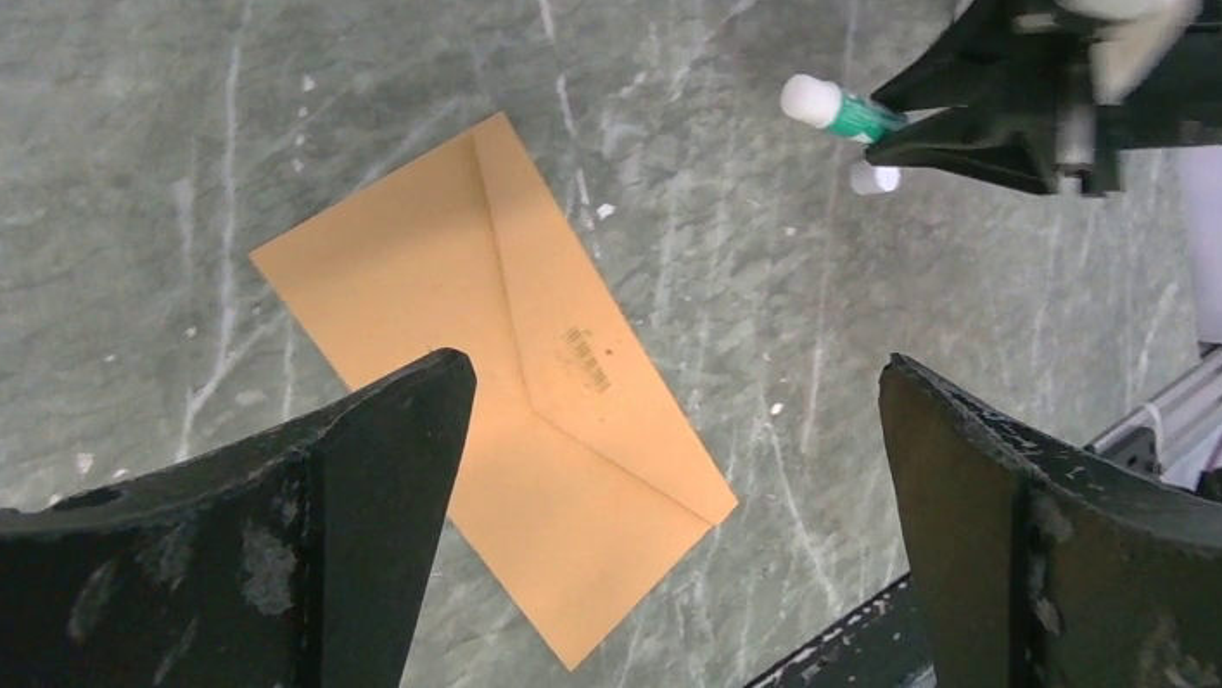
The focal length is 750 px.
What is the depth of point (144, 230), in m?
0.243
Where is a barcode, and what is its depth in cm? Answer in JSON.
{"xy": [574, 334], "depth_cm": 33.0}
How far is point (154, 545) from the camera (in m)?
0.063
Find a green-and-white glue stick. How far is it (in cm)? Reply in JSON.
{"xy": [825, 108], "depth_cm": 30.2}
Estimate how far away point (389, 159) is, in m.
0.288
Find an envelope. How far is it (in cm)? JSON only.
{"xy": [443, 263], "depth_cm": 29.8}
